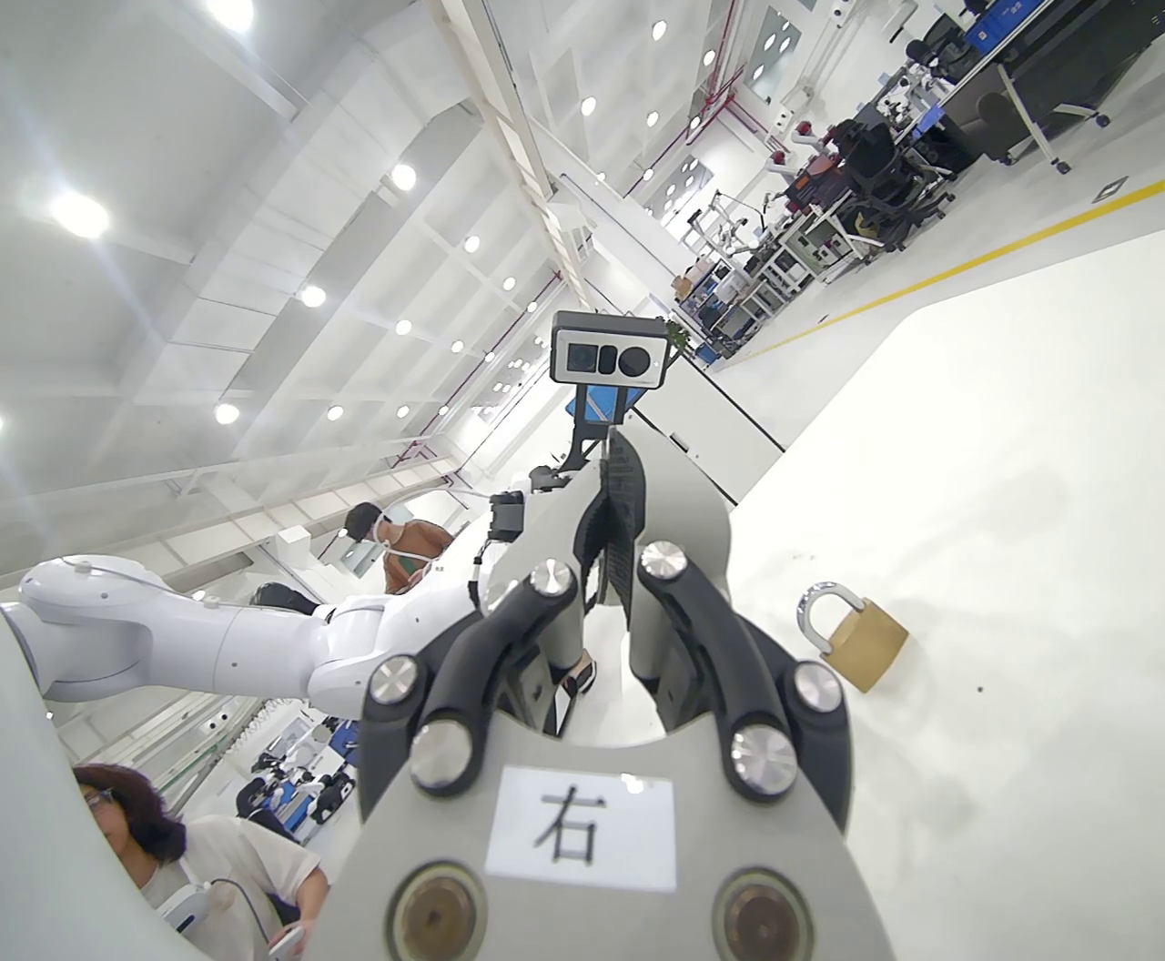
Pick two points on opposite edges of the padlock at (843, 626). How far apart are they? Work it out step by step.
Physical span: about 6.2 cm
Opposite edges: (804, 594), (889, 665)
Span in pixels = sqrt((889 - 804)^2 + (665 - 594)^2) = 111 px
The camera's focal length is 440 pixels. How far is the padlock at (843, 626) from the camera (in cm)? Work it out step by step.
Distance from the camera = focal length * physical span / span in pixels = 440 * 6.2 / 111 = 24.6 cm
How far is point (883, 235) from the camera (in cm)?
381.7
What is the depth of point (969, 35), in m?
1.921
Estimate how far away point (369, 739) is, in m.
0.062
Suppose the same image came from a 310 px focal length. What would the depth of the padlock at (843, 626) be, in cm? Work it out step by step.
Distance from the camera = focal length * physical span / span in pixels = 310 * 6.2 / 111 = 17.3 cm
